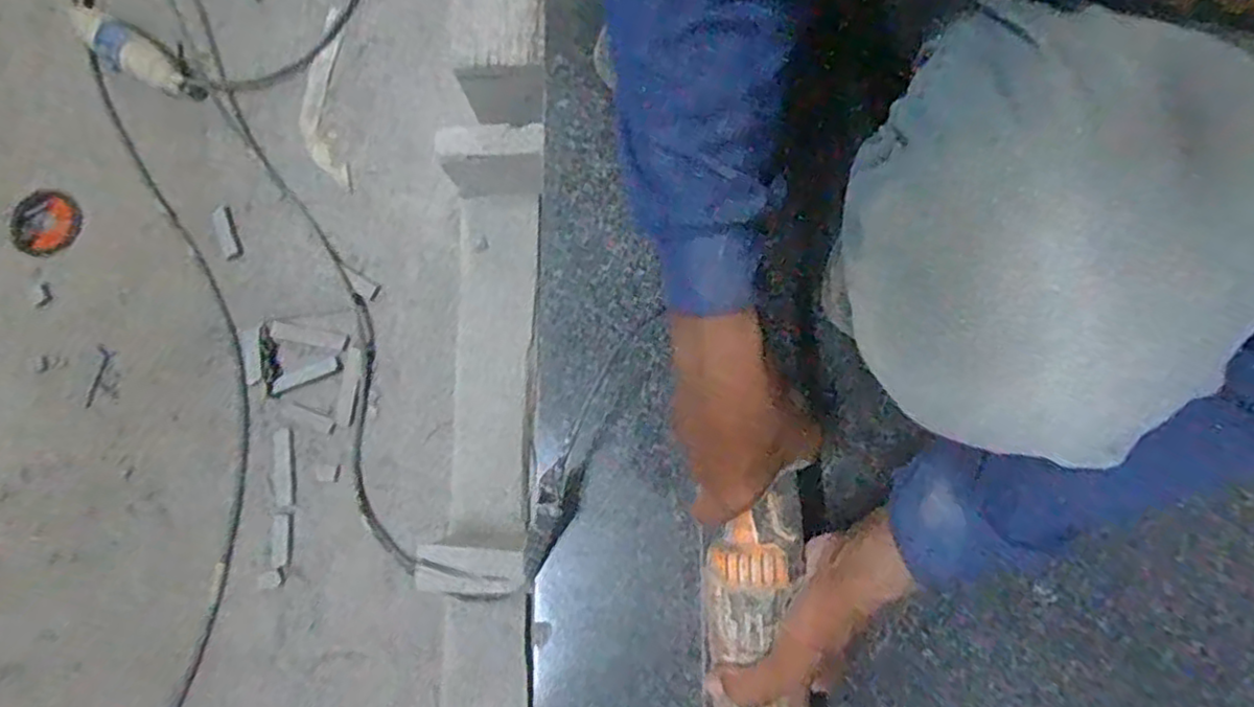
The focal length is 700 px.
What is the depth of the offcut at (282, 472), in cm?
76.5
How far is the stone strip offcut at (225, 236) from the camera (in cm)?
80.6
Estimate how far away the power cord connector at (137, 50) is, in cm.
83.3
